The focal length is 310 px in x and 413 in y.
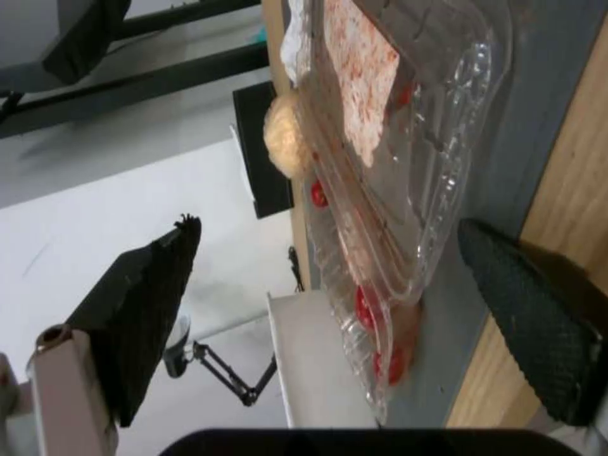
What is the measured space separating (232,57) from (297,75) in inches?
24.10

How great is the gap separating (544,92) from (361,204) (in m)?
0.12

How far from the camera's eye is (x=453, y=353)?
0.550 feet

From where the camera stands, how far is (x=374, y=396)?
0.22 m

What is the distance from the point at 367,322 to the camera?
0.714ft

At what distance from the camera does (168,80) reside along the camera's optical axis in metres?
0.79

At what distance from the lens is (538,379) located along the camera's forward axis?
8.3cm

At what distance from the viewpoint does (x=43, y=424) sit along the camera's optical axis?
59 mm

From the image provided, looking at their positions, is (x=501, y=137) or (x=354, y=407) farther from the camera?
(x=354, y=407)

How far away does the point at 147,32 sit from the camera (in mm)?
1124

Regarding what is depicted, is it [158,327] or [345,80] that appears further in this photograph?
[345,80]

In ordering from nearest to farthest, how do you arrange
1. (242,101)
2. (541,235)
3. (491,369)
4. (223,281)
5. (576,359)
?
(576,359) → (541,235) → (491,369) → (242,101) → (223,281)

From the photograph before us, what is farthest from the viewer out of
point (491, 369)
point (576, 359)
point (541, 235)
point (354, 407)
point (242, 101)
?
point (242, 101)

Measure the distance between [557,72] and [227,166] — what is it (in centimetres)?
79.1

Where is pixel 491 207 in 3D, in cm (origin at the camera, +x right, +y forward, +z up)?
(7.3, 11.9, 0.5)

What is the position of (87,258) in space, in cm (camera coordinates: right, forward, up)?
(-58.5, 82.4, -6.7)

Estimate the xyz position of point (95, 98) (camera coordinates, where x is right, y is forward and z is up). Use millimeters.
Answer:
(-514, 752, 235)

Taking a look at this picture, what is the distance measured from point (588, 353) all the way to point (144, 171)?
843mm

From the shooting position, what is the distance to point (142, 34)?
1113mm

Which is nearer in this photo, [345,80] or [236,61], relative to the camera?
[345,80]

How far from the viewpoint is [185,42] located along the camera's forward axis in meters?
1.12

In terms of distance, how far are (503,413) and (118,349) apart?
0.503ft

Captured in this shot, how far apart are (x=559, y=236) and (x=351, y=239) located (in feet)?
0.38
